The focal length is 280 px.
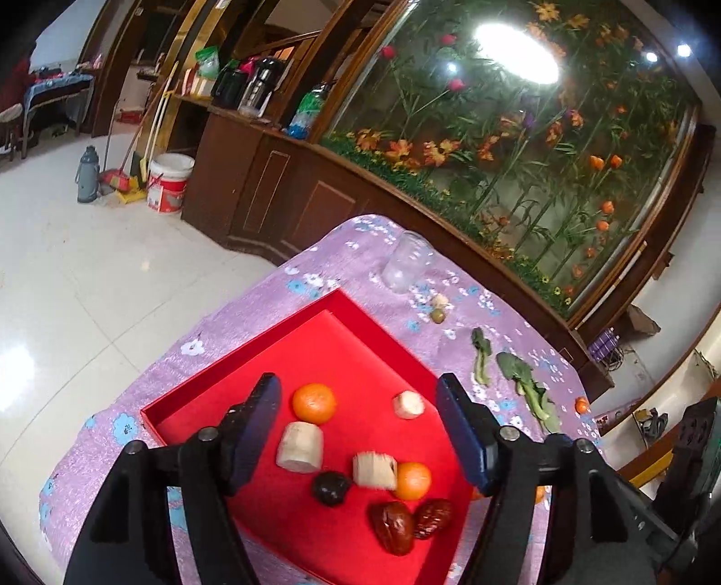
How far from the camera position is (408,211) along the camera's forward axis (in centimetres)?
129.5

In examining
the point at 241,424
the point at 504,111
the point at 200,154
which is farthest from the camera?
the point at 200,154

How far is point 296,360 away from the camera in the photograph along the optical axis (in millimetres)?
242

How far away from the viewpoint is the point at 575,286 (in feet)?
4.230

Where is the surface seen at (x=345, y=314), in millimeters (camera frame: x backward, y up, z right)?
(-307, -24, -17)

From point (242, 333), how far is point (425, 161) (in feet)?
4.112

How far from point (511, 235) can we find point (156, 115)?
7.425ft

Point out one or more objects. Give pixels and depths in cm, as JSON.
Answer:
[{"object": "shallow red cardboard tray", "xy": [252, 361], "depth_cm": 21.4}]

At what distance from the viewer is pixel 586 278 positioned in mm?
1251

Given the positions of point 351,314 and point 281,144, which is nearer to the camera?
point 351,314

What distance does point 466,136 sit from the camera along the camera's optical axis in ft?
3.663

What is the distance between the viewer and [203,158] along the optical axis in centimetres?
124.0

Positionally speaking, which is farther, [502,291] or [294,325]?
[502,291]

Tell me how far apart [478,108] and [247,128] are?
1.116 m

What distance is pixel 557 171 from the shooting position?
3.470 feet

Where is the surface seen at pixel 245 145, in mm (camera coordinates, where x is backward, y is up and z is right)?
(-1155, 737, -567)

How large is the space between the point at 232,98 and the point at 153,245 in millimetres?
903

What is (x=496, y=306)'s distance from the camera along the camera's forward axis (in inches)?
26.95
